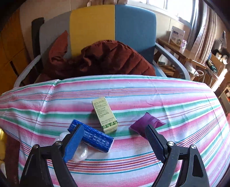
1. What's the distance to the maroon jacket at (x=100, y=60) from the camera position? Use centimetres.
39.4
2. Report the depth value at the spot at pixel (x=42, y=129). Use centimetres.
16.1
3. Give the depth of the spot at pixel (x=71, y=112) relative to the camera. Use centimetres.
19.6
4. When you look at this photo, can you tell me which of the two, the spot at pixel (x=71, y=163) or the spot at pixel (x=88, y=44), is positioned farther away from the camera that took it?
spot at pixel (x=88, y=44)
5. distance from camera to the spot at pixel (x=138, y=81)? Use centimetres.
27.4
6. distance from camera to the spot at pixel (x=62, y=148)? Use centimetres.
6.4
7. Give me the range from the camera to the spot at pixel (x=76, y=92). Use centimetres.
23.5
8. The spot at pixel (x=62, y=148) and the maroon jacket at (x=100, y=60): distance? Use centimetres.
40.7
